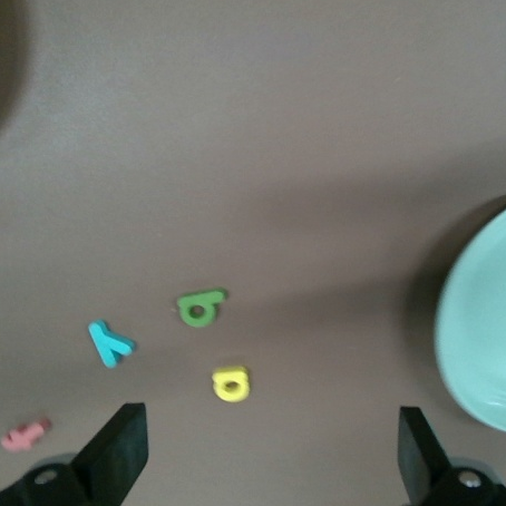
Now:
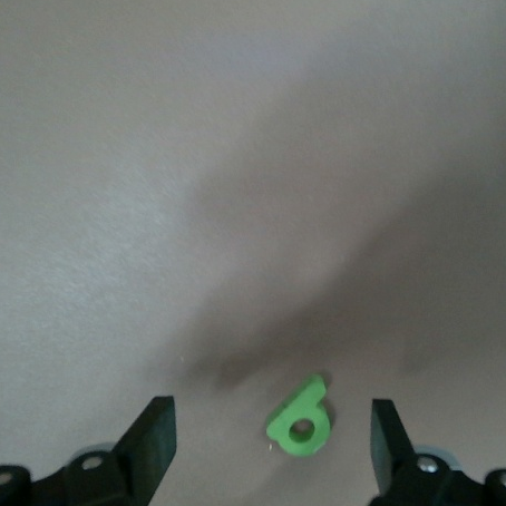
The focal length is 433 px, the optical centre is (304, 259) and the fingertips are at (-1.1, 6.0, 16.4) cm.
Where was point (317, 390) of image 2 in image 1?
[216, 296]
